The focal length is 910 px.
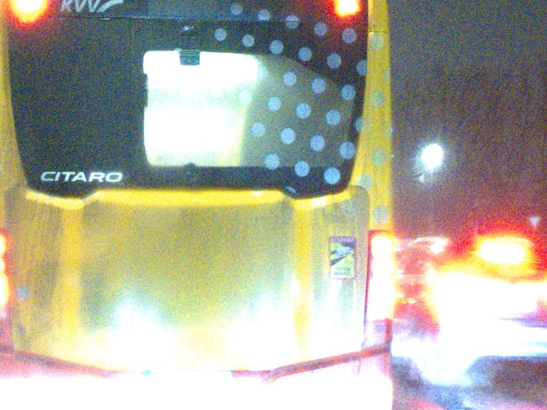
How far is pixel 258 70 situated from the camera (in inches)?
212

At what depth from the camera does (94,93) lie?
17.4ft

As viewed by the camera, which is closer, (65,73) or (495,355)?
(65,73)

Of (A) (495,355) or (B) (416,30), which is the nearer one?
(B) (416,30)

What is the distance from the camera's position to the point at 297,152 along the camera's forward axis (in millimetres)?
5423

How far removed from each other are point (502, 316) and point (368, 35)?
5412mm

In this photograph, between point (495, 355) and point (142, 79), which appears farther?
point (495, 355)

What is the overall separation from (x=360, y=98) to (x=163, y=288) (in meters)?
1.58

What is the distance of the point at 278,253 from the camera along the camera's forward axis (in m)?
5.39

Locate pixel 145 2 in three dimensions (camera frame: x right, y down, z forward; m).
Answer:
(-0.75, -1.12, 5.33)

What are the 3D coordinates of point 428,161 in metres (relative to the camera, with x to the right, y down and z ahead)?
(0.89, -0.24, 5.32)

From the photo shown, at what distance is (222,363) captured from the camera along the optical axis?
211 inches

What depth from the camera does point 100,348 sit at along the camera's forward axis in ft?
17.2

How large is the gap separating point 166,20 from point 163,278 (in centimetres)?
144

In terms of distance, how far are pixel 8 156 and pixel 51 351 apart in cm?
111

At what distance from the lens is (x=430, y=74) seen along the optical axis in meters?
5.60

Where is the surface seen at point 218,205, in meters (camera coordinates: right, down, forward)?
(-0.32, 0.00, 5.33)

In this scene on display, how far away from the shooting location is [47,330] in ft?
17.2

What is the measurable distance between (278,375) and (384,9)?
216 centimetres

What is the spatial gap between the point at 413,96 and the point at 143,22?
1632 millimetres

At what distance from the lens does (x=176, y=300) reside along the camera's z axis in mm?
5276
